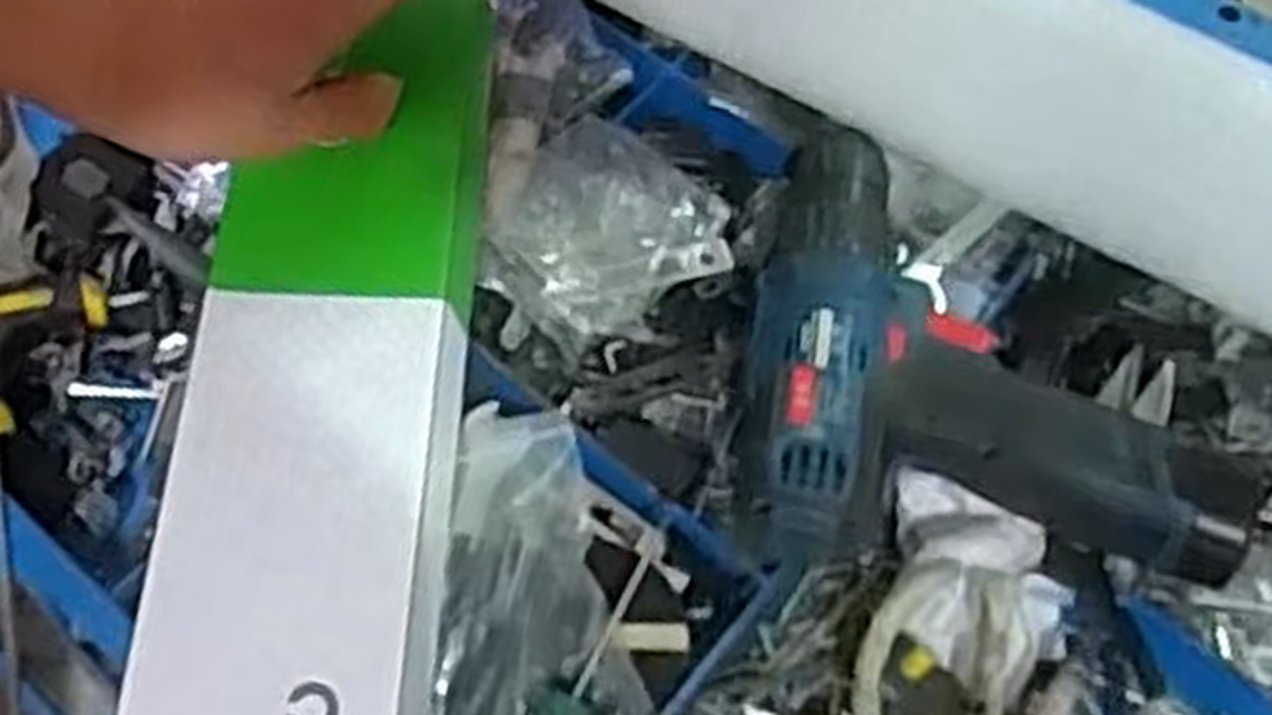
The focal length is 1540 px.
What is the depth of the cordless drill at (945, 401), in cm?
59.1
